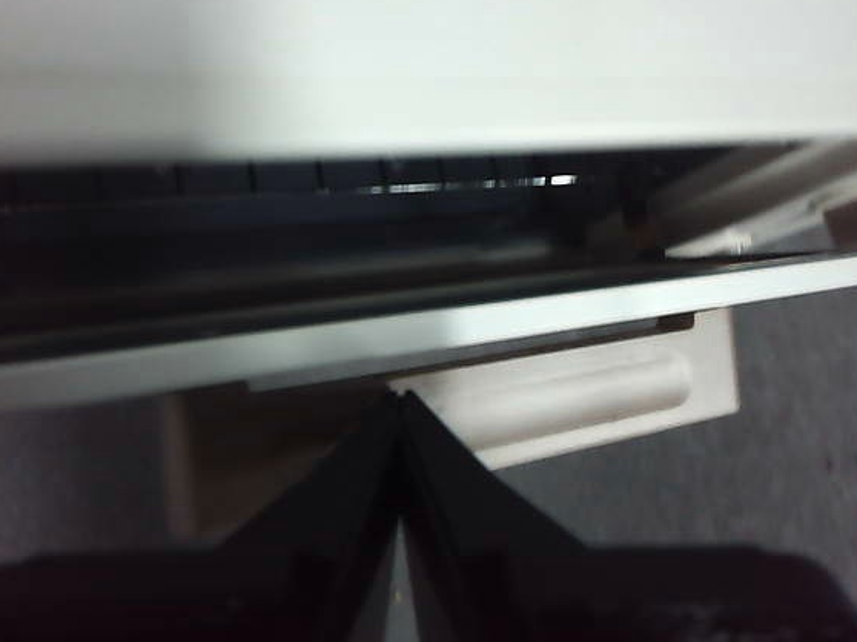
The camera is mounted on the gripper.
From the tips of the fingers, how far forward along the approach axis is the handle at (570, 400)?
0.051 meters
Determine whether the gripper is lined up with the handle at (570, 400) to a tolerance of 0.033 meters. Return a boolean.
false
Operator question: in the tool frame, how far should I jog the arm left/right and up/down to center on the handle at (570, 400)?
right by 0.043 meters / down by 0.022 meters
